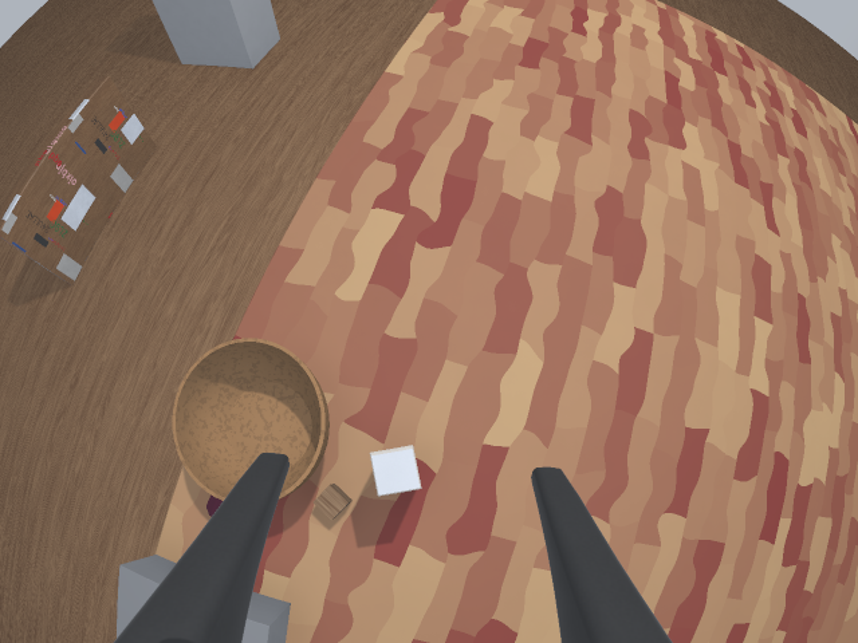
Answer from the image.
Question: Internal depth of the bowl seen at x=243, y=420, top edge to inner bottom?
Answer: roughly 5.8 cm

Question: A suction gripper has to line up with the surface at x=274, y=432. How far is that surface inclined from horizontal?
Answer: roughly 0°

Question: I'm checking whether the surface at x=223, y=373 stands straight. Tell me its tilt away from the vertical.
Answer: roughly 20°

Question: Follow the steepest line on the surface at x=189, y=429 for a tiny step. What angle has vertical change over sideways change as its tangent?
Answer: roughly 81°

